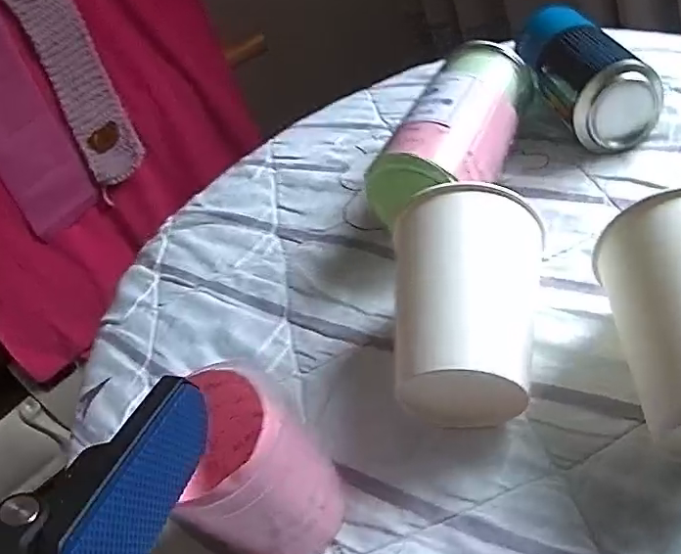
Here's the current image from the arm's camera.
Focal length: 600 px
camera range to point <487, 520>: 0.215 m
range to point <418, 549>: 0.218 m
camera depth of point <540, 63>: 0.365 m
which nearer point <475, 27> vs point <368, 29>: point <475, 27>
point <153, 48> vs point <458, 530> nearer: point <458, 530>
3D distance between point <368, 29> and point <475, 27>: 0.372 m
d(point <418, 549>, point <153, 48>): 1.022 m
